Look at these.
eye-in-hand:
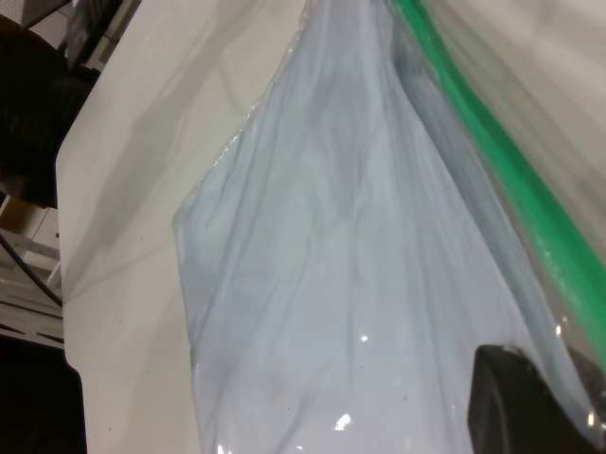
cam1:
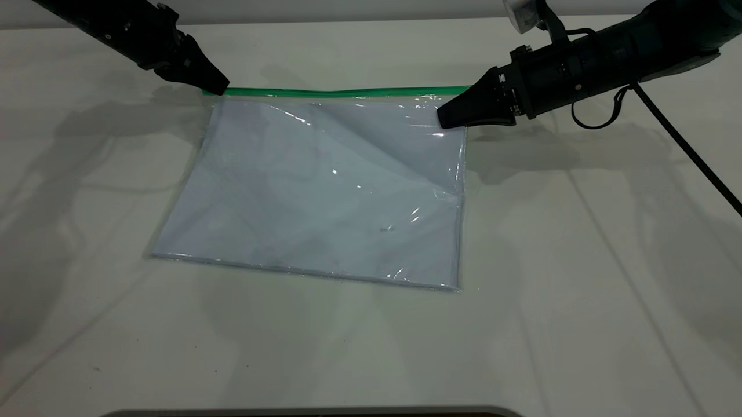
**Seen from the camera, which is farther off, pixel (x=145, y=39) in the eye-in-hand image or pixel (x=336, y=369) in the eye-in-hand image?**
pixel (x=145, y=39) in the eye-in-hand image

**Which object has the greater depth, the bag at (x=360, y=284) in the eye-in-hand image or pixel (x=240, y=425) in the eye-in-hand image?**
pixel (x=240, y=425) in the eye-in-hand image

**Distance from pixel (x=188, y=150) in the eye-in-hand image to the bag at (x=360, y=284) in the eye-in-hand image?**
26.3cm

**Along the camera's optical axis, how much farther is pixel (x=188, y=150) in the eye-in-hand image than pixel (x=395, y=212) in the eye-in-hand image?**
23.0cm

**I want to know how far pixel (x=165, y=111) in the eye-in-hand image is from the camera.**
51.7cm

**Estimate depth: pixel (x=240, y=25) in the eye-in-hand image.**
45.0cm

